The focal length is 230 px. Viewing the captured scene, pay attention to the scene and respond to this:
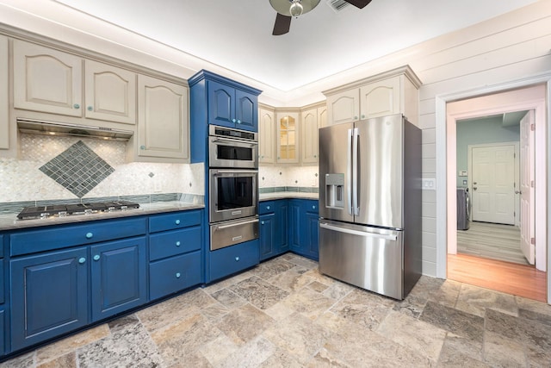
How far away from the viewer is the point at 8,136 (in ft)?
5.88

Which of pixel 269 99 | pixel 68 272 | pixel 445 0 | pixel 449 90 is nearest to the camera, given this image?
pixel 68 272

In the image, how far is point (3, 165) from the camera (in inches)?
79.2

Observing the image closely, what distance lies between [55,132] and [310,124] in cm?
315

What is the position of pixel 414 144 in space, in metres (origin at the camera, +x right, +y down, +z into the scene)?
(1.56, -0.44, 2.60)

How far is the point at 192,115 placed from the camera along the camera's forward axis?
9.20 ft

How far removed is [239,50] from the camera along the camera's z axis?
307cm

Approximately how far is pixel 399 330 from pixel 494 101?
343cm

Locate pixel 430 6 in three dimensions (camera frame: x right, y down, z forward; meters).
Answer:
(1.50, -1.72, 2.25)

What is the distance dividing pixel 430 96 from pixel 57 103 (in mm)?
3868

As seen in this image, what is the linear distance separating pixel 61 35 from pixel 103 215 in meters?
1.89

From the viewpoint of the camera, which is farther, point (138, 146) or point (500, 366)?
point (138, 146)

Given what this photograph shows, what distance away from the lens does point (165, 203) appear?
2.75 m

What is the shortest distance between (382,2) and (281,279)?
3.10 metres

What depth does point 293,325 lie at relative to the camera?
1968 millimetres

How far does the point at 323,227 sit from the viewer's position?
289 cm

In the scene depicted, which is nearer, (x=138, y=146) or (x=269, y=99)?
(x=138, y=146)

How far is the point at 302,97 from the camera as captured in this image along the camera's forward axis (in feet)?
14.2

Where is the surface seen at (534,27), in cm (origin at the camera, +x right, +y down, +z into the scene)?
(252, -153, 226)

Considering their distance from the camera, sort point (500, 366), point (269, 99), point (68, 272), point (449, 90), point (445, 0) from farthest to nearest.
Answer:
point (269, 99), point (449, 90), point (445, 0), point (68, 272), point (500, 366)

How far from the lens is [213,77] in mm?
2633

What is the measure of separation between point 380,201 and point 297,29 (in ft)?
6.91

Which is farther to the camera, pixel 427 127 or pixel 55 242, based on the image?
pixel 427 127
